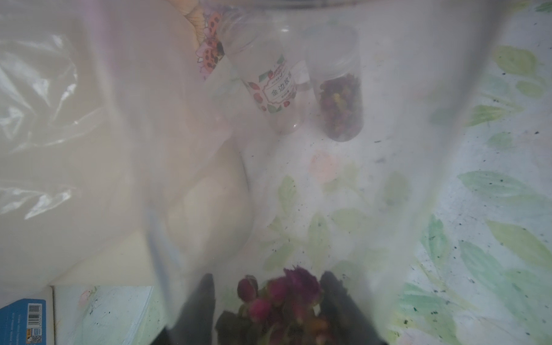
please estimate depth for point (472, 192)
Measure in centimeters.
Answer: 20.8 cm
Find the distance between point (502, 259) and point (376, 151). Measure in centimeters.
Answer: 14.1 cm
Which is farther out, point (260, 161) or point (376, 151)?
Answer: point (260, 161)
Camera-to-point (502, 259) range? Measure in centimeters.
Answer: 18.0 cm
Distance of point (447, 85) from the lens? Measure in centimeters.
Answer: 26.4 cm
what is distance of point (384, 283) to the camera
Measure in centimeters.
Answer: 20.4 cm
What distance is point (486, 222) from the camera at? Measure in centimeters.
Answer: 19.4 cm
